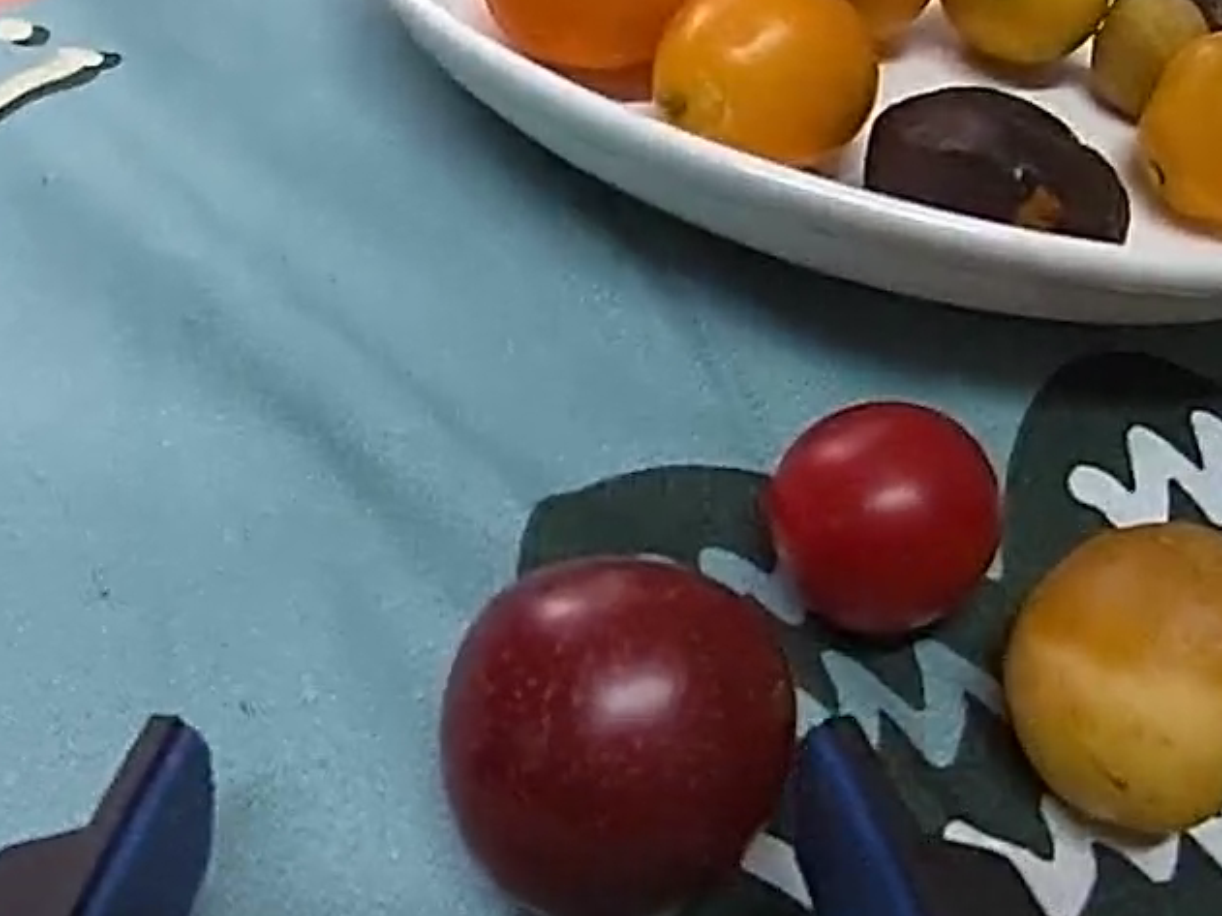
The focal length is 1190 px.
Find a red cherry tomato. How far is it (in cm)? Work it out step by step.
Position in the image: (880, 498)
Endpoints: (822, 418), (950, 610)
Span in the image = sqrt((950 - 822)^2 + (610 - 418)^2) = 231 px
True span: about 2.9 cm
Distance from the camera = focal length * true span / span in the image = 1190 * 2.9 / 231 = 14.9 cm
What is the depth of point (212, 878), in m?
0.13
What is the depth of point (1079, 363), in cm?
18.3
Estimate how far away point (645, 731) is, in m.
0.11
